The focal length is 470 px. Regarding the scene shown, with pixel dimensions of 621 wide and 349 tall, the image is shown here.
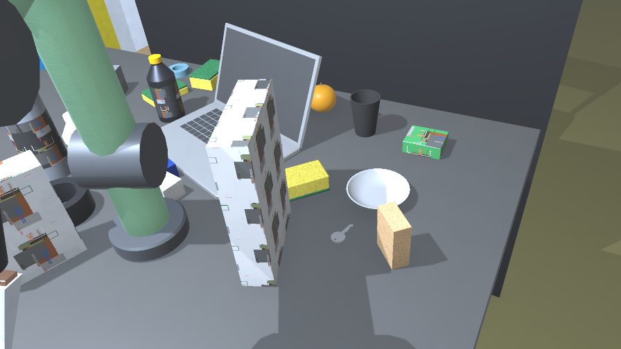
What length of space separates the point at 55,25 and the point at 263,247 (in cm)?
40.4

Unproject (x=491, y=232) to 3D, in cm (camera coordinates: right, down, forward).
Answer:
(31.9, 10.2, 81.9)

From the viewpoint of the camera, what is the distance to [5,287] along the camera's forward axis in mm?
431

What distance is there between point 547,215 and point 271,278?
1.747 meters

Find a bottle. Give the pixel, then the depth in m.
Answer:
(164,91), 1.148 m

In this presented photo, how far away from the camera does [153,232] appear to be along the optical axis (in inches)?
32.70

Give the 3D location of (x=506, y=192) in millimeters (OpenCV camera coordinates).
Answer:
(377, 35, 896)

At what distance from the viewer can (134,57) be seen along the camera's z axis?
61.27 inches

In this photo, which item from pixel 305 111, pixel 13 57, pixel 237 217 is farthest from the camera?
pixel 305 111

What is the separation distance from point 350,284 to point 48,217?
1.701 ft

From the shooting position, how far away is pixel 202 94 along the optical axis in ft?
4.305

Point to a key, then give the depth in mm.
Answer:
[340,235], 838 mm

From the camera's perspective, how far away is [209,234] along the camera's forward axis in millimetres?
870

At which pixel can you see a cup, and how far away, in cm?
(365, 111), 103.0 cm

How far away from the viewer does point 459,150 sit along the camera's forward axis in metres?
1.014

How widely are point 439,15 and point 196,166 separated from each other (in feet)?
2.511

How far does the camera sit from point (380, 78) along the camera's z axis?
146.5cm

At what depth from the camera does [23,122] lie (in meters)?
0.941

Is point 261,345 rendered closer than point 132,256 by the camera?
Yes

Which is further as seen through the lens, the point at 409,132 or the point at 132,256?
the point at 409,132
